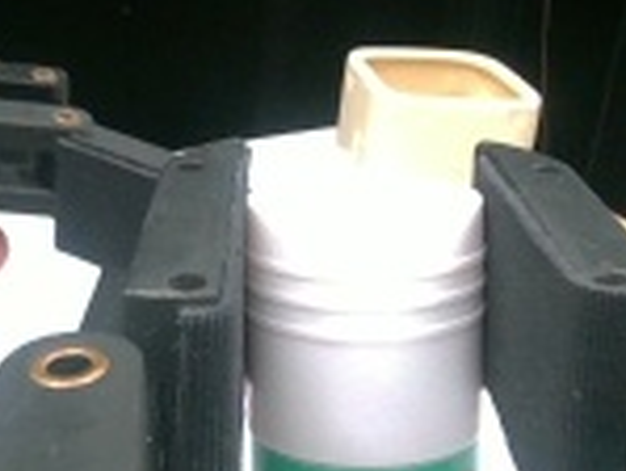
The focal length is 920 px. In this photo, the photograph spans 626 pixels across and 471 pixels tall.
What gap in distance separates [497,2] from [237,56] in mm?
448

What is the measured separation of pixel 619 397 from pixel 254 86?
4.453 feet

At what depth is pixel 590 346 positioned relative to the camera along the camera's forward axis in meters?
0.075

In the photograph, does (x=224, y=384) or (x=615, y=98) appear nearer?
(x=224, y=384)

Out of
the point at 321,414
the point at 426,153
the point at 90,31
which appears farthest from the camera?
the point at 90,31

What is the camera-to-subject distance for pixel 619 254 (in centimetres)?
7.9

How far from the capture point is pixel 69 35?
1202 millimetres

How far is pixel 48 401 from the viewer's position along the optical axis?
64 mm

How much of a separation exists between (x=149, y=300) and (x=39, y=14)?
3.885 ft

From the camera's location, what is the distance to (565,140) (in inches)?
68.09

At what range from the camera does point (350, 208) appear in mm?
90

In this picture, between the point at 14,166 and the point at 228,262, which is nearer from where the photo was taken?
the point at 228,262

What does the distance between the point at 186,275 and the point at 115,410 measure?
0.60 inches

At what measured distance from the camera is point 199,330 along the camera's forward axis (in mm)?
71

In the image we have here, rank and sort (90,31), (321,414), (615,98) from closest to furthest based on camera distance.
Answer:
(321,414) < (90,31) < (615,98)

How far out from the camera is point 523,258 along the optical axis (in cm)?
8.4

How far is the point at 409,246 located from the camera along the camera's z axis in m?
0.088

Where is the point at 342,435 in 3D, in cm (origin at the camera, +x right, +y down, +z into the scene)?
(0.3, 1.9, 9.0)

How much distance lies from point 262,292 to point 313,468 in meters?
0.018

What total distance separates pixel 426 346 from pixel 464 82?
0.389 m

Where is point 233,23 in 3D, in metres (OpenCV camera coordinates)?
(-0.120, -0.318, 1.341)

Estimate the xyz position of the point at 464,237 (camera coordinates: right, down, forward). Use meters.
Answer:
(0.015, 0.000, 0.091)

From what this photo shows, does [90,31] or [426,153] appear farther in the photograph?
[90,31]
